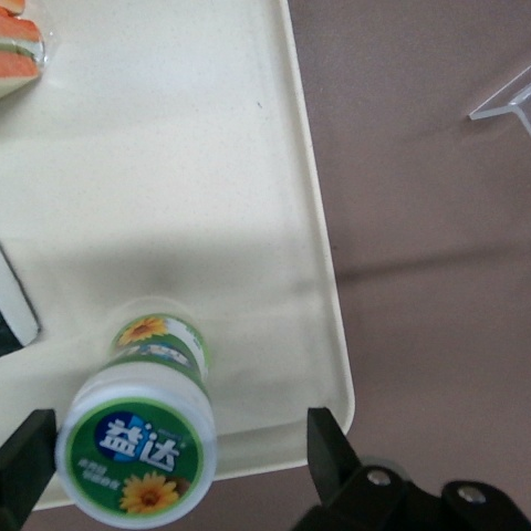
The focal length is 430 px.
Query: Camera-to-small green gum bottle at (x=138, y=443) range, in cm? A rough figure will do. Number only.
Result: 14
